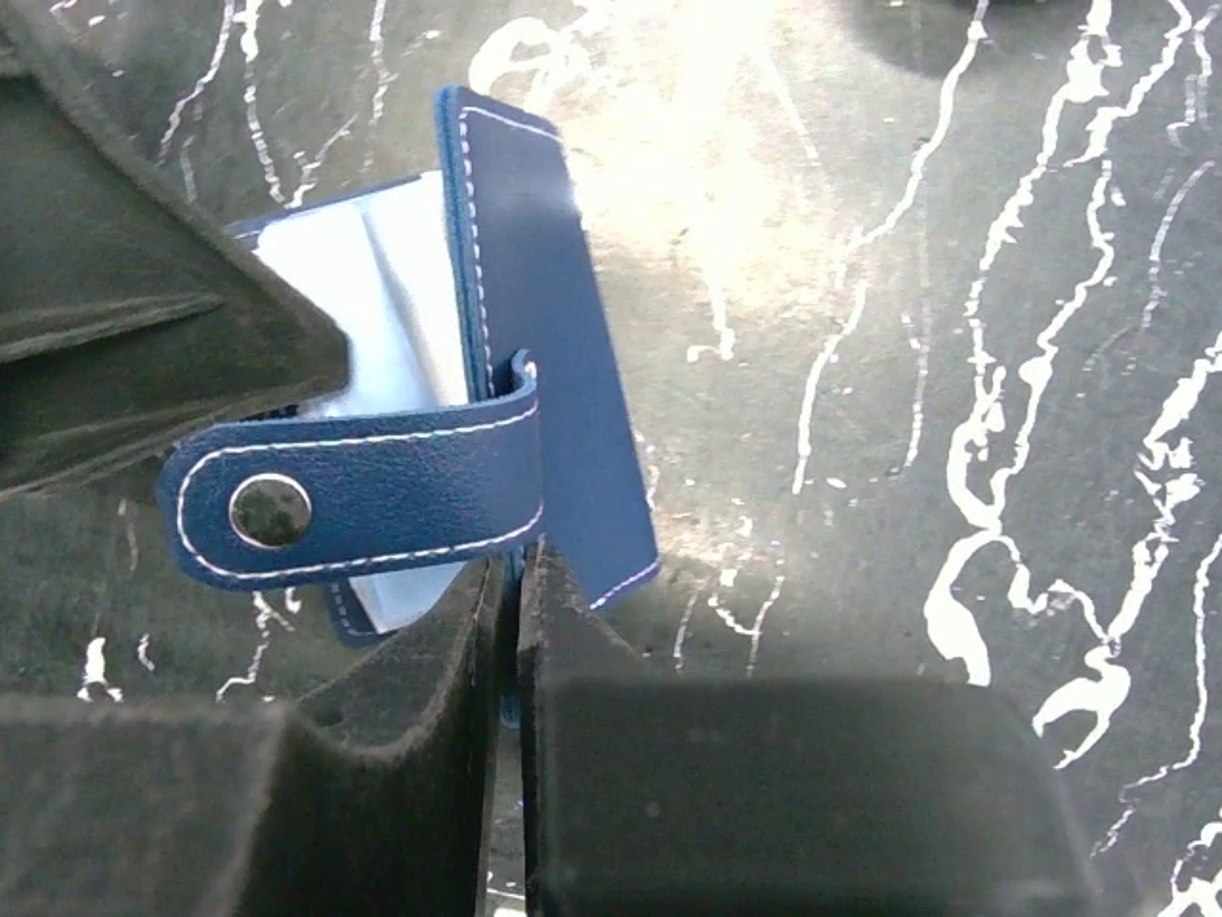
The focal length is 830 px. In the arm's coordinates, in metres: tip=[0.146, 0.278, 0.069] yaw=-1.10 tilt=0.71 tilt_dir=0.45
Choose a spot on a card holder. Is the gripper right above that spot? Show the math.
Card holder: at (434, 469)
Where the gripper would land: (517, 500)
Error right in the image ≈ -0.009 m
Error up in the image ≈ 0.024 m
Image right, in the arm's axes = (cos(yaw), sin(yaw)) = (cos(-1.10), sin(-1.10)) = (0.454, -0.891)
Image up, in the arm's axes = (-sin(yaw), cos(yaw)) = (0.891, 0.454)
Move = error right × image right + error up × image up = -0.009 × (0.454, -0.891) + 0.024 × (0.891, 0.454) = (0.017, 0.019) m
New position = tip + move = (0.146, 0.278) + (0.017, 0.019) = (0.163, 0.297) m
Distance to move = √(0.017² + 0.019²) = 0.025 m
Lined up (within 0.02 m)? 0.025 ≥ 0.02, so no
